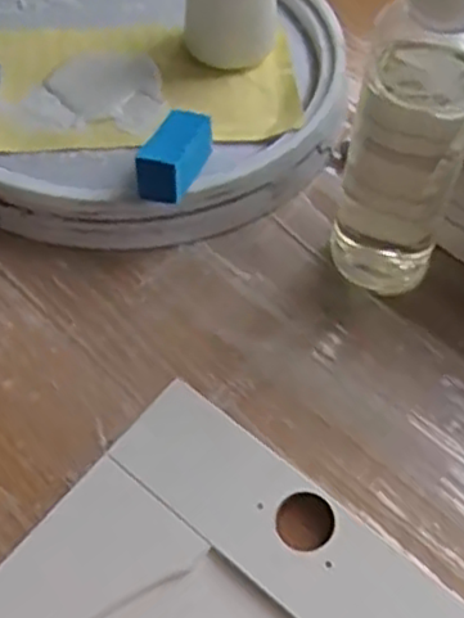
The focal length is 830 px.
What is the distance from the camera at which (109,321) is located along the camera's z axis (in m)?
0.459

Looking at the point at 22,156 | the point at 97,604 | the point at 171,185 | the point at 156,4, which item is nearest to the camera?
the point at 97,604

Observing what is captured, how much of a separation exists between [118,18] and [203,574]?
44.8 centimetres

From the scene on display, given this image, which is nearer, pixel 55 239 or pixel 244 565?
pixel 244 565

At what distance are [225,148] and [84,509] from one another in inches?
9.36

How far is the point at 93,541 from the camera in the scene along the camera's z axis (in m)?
0.369

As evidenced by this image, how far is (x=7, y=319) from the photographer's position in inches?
18.02

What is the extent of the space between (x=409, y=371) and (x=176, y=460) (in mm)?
148

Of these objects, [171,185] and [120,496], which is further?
[171,185]

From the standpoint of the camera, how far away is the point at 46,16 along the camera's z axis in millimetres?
606

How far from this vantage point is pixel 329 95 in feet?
1.735

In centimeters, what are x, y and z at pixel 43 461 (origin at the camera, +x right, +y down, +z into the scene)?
(-9.3, 7.5, 41.0)

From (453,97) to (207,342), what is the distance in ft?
0.587

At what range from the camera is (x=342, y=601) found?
35.2 cm

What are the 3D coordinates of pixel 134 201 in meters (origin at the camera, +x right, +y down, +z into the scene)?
(-0.055, -0.061, 0.466)

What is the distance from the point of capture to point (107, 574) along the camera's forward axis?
36.2cm

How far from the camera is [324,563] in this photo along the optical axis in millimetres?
357

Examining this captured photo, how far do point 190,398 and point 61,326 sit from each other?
0.103 m

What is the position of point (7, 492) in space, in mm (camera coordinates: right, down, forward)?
(-107, 87, 398)

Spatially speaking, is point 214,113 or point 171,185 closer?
point 171,185

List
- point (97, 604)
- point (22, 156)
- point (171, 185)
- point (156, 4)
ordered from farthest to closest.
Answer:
point (156, 4)
point (22, 156)
point (171, 185)
point (97, 604)

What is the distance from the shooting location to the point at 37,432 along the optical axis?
0.420m

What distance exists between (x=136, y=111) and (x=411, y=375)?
239 millimetres
